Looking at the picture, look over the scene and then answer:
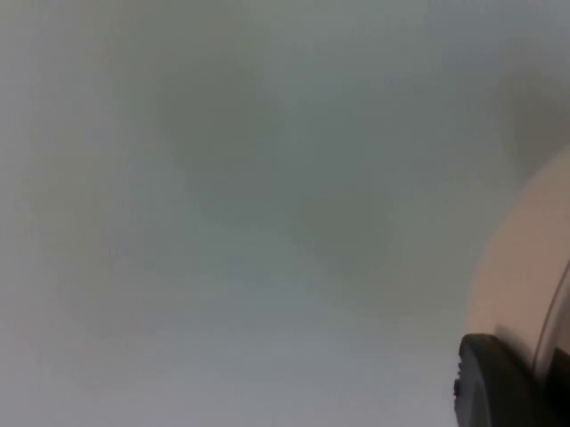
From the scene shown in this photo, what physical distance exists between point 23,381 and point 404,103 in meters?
0.24

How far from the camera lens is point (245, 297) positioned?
0.915ft

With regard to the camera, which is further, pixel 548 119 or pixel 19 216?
pixel 19 216

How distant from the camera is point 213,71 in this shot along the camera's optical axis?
0.28 metres

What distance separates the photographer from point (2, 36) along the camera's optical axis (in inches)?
11.23

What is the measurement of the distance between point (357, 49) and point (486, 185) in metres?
0.09

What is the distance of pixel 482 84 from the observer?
0.26 meters

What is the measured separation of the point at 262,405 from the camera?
0.28 metres

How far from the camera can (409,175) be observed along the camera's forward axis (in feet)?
0.88

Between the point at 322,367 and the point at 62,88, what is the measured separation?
195 millimetres

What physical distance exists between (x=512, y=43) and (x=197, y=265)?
7.37 inches

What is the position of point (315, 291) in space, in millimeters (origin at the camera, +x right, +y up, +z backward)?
(14, -34, -275)

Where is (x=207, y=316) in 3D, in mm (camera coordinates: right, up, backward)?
(-42, -48, -281)

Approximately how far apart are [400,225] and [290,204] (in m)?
0.06

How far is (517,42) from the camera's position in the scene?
0.26 meters

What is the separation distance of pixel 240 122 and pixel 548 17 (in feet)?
0.50

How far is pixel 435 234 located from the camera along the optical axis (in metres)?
0.27

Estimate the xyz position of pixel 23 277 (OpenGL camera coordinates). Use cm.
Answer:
(-14.0, -2.9, -29.1)

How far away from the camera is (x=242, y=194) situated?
10.87 inches
